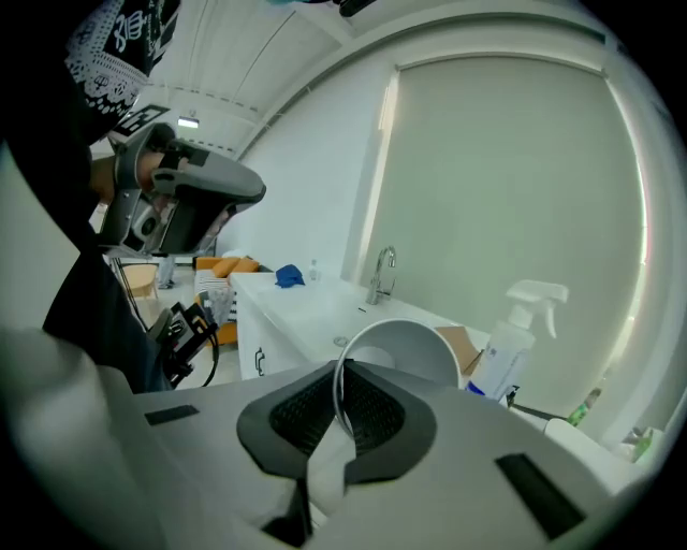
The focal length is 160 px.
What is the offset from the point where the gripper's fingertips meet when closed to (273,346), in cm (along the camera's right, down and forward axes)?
(-21.9, 16.1, 36.6)

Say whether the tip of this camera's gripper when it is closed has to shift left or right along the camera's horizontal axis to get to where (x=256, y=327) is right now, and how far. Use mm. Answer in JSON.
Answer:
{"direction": "left", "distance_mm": 332}

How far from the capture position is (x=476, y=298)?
60.9 centimetres

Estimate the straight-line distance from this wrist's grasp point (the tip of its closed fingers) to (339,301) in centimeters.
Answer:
63.0

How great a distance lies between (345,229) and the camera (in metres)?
0.875

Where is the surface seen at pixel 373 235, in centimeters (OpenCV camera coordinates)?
(18.4, -27.2, 95.7)

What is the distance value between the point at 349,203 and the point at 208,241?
826 mm

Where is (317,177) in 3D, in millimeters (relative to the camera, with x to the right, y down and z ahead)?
(-188, -740, 1038)

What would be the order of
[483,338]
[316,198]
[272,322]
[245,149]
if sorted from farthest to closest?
[245,149]
[316,198]
[483,338]
[272,322]

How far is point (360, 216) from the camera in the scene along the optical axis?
0.889 m

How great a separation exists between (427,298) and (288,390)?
0.832m

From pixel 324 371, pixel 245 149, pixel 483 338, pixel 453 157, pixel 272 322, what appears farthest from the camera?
pixel 245 149

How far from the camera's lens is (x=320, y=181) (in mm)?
1012

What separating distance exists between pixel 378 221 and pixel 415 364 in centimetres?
93.0

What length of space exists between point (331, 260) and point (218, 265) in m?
1.855

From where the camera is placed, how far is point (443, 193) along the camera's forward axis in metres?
0.675

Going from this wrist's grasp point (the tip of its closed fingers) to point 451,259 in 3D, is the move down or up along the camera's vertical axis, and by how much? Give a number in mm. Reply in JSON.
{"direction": "up", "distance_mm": 151}

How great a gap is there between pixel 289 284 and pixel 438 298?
0.736 m

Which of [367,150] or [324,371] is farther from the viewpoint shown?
[367,150]

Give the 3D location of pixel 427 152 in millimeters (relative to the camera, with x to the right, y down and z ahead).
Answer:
(474, -717, 696)

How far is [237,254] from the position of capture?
2.031 m

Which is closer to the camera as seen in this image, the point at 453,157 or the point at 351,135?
the point at 453,157

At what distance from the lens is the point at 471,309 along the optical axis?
0.621m

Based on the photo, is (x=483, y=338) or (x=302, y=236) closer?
(x=483, y=338)

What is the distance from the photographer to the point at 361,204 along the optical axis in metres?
0.866

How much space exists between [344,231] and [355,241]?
0.094 m

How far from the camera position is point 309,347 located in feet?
1.034
